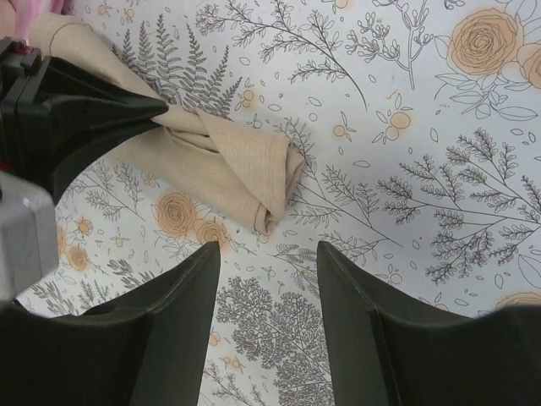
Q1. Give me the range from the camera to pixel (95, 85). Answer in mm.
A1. 227 millimetres

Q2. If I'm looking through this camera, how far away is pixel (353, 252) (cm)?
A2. 25.1 centimetres

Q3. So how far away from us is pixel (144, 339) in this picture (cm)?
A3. 6.1 centimetres

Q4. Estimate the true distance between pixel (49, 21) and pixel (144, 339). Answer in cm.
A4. 32.7 centimetres

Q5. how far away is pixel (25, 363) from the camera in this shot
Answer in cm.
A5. 3.7 centimetres

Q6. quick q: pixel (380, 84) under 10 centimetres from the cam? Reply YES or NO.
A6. NO

